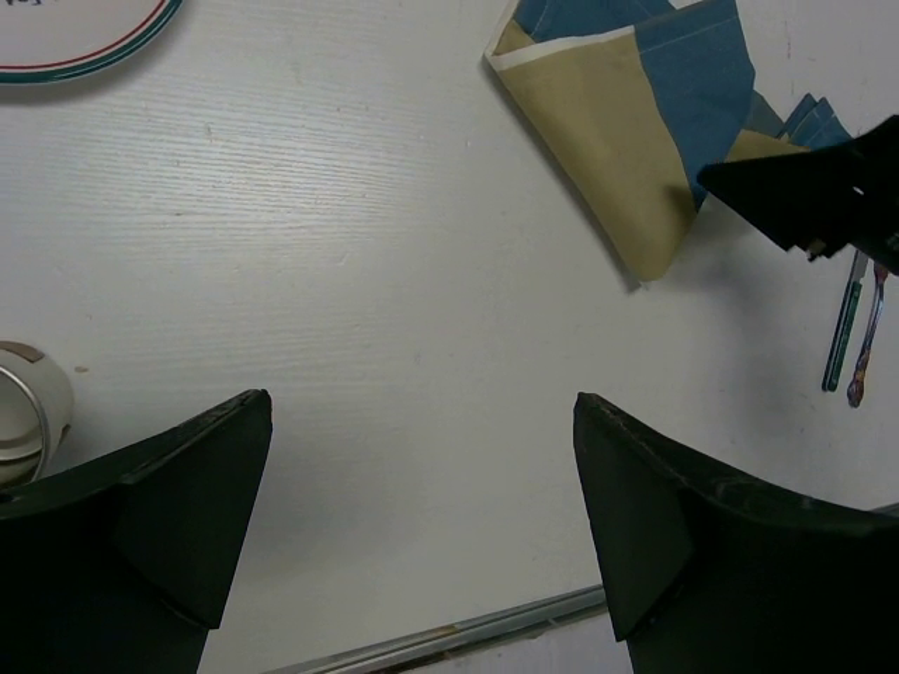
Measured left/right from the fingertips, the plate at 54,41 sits 197 mm to the left.
